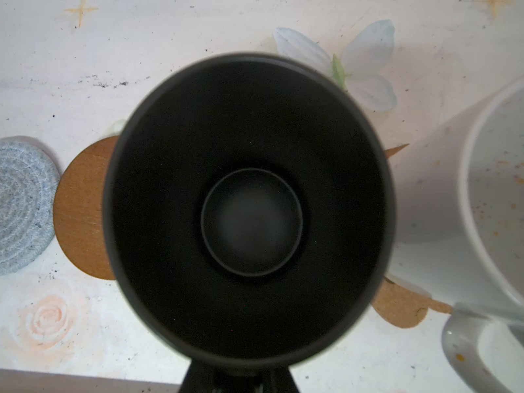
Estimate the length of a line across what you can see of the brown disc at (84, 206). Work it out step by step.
True size ≈ 9.3 cm
Opposite edges: (83, 271), (86, 148)
Apparent size = √((86 − 83)² + (271 − 148)²) = 123 px
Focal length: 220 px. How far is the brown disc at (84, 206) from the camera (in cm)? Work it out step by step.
Distance = focal length × true size / apparent size = 220 × 9.3 / 123 = 16.6 cm
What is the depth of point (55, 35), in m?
0.214
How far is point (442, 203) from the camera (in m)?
0.080
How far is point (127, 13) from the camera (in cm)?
21.2
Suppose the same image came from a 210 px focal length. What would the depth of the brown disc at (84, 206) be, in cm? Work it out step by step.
Distance = focal length × true size / apparent size = 210 × 9.3 / 123 = 15.9 cm
